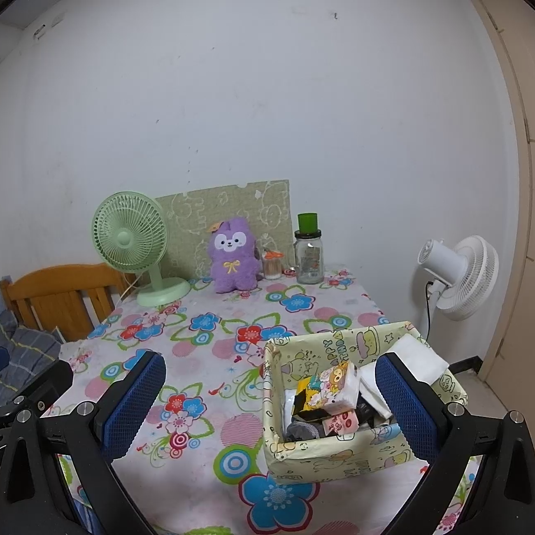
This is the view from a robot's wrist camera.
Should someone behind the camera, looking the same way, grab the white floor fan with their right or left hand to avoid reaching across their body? right
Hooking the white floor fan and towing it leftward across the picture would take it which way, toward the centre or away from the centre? toward the centre
